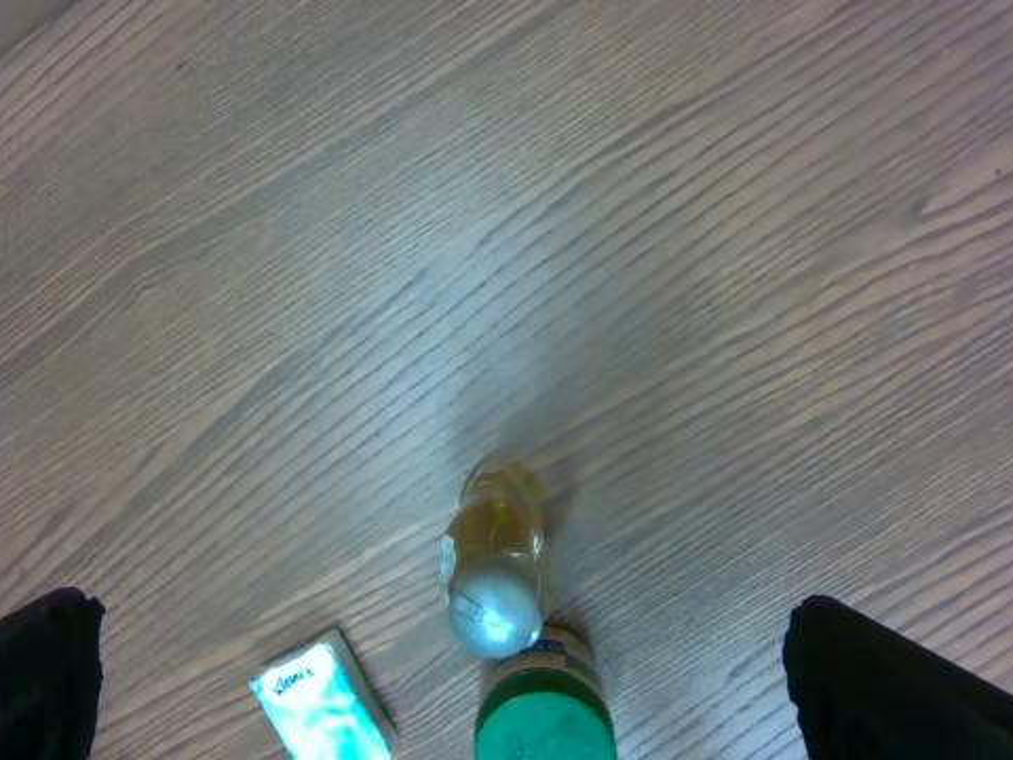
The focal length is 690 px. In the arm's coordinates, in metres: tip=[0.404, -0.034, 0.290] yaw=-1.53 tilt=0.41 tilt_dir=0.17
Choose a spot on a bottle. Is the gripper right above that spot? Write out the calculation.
Bottle: pixel (497, 560)
Where the gripper would land: (493, 429)
Error right in the image ≈ 0.004 m
Error up in the image ≈ -0.030 m
Image right, in the arm's axes = (cos(yaw), sin(yaw)) = (cos(-1.53), sin(-1.53)) = (0.041, -0.999)
Image up, in the arm's axes = (-sin(yaw), cos(yaw)) = (0.999, 0.041)
Move = error right × image right + error up × image up = 0.004 × (0.041, -0.999) + (-0.030) × (0.999, 0.041) = (-0.030, -0.005) m
Target = tip + move = (0.404, -0.034) + (-0.030, -0.005) = (0.374, -0.039) m
Length of the move = √((-0.030)² + (-0.005)²) = 0.030 m
Lined up (within 0.02 m)? 0.030 ≥ 0.02, so no
